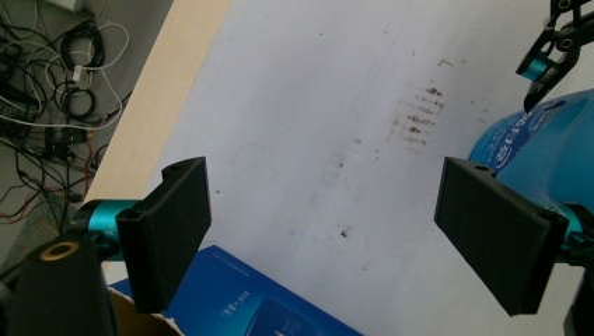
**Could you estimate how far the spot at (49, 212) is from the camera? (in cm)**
120.4

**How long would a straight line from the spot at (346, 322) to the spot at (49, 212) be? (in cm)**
136.0

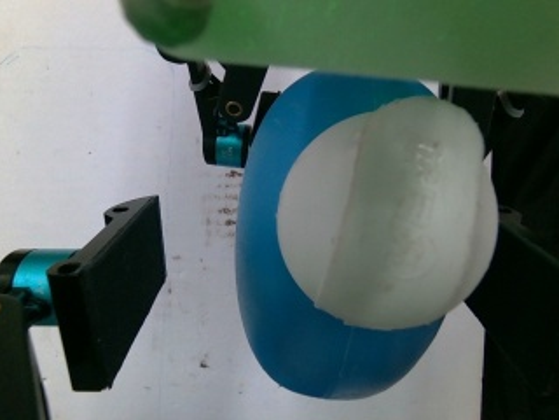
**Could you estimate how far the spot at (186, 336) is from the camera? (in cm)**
35.5

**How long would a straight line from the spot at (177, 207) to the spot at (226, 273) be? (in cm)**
7.8

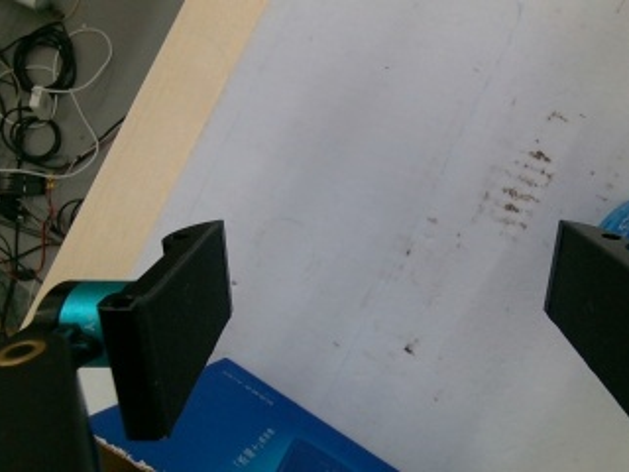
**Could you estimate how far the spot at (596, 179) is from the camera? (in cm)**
30.2

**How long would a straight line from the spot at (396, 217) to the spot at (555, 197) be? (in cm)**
12.2

